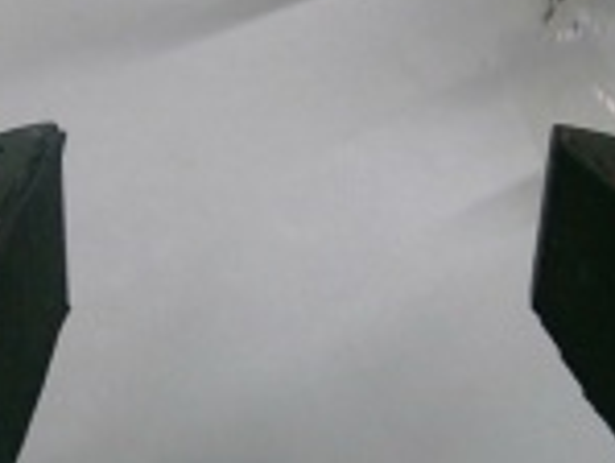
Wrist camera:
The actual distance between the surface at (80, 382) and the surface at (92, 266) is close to 0.026 m.
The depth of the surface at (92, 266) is 0.182 m.
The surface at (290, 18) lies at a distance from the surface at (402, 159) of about 0.054 m.
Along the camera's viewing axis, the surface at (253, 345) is 0.175 m out.
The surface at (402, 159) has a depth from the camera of 0.207 m.
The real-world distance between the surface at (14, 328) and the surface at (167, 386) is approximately 0.090 m.
